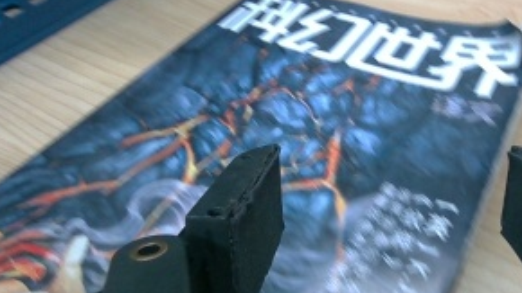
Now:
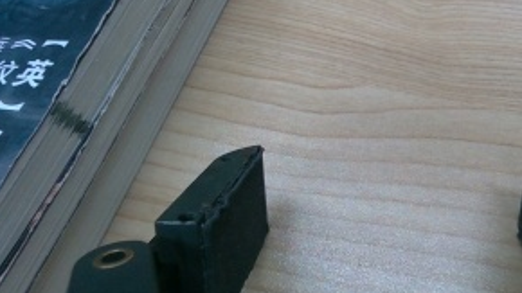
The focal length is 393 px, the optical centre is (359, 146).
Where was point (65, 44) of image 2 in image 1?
[454, 207]
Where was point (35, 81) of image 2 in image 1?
[439, 231]
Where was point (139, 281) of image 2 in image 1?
on the gripper
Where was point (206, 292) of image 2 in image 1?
on the gripper
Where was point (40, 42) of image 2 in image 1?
[432, 199]
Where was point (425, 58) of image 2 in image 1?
out of view
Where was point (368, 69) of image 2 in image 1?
out of view
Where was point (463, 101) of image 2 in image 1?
out of view
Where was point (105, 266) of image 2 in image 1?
on the gripper
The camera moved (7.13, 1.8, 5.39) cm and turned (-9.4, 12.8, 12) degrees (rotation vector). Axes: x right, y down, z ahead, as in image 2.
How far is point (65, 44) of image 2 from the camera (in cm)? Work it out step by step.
Match in image 1: (454, 207)
Lens distortion: small
Without the rotation = (454, 207) rotated by (9.4, -12.8, -12) degrees = (368, 130)
Disparity in x = 368 - 65 = 303 px
Pixels from centre = 368 - 359 = 9 px
Depth = (focal length * move right - pixels from centre * move ahead) / disparity = (393 * 7.13 - 9 * 5.39) / 303 = (2802.09 - 48.51) / 303 = 2753.58 / 303 = 9.1 cm
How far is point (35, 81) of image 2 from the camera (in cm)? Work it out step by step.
Match in image 1: (439, 231)
Lens distortion: small
Without the rotation = (439, 231) rotated by (9.4, -12.8, -12) degrees = (358, 156)
Disparity in x = 358 - 35 = 323 px
Pixels from centre = 358 - 359 = -1 px
Depth = (focal length * move right - pixels from centre * move ahead) / disparity = (393 * 7.13 - (-1) * 5.39) / 323 = (2802.09 - (-5.39)) / 323 = 2807.48 / 323 = 8.7 cm
